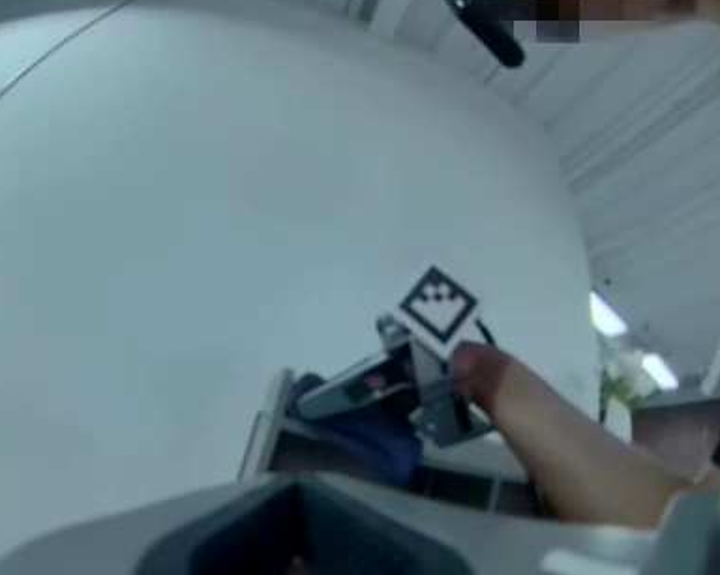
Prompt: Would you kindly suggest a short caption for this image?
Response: Hand holding a device with a square marker

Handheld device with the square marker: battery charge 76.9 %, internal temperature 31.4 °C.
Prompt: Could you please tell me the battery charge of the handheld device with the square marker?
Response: The battery charge of the handheld device is 76.9 %.

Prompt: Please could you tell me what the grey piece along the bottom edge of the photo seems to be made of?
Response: Probably plastic

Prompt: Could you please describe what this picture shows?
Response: A tilted, blurry indoor view shows a hand holding a device with a black-and-white square marker on it, in front of a large pale surface, with a ceiling and lights off to the right.

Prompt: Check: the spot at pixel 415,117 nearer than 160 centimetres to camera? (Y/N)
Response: Y.

